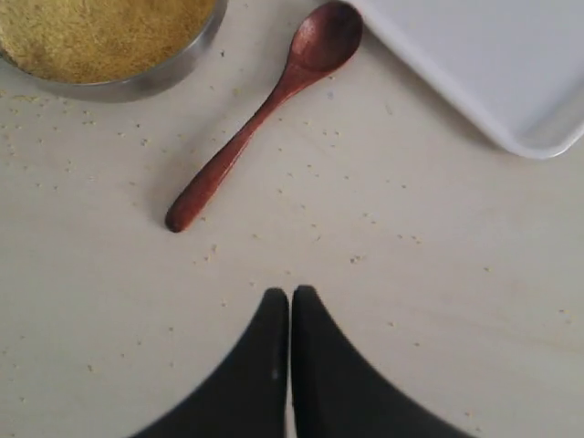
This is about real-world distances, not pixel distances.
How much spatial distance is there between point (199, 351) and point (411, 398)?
122 mm

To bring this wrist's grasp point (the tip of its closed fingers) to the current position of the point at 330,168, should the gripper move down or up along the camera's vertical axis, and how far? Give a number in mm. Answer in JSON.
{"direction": "up", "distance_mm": 51}

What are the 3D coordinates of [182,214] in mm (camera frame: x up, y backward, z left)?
(-9, -267, 64)

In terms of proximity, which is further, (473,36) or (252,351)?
(473,36)

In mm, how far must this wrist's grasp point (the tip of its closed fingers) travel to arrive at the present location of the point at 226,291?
149

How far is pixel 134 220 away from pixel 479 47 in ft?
0.81

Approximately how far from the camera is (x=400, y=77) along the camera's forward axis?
29.3 centimetres

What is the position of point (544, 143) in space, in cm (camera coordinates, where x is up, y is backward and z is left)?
(3.5, -28.3, -15.8)

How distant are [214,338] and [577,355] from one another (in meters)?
0.21

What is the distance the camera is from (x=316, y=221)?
0.893ft

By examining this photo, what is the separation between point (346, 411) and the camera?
0.218 ft

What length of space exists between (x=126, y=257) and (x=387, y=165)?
16.7 centimetres

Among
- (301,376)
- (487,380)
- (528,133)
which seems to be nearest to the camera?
(301,376)

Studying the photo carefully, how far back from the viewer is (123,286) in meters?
0.26

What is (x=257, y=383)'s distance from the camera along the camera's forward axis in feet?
0.24

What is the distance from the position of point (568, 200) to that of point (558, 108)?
0.198 ft

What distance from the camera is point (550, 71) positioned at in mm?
297

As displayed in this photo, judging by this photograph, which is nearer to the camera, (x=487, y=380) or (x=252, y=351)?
(x=252, y=351)

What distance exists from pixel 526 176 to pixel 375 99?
4.11 inches

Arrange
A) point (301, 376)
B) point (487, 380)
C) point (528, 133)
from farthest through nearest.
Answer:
point (528, 133) > point (487, 380) > point (301, 376)

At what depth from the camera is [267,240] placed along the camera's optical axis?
0.27m

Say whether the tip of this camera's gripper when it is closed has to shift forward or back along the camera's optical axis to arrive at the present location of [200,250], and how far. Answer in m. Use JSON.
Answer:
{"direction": "forward", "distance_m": 0.147}

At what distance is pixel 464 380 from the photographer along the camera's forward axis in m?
0.26

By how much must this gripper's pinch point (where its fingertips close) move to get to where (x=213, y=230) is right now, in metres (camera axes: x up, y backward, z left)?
(0.014, -0.150, 0.045)

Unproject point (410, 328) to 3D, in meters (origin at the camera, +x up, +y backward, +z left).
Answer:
(-0.074, -0.260, -0.069)

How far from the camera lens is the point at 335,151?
282 mm

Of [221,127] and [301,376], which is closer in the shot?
[301,376]
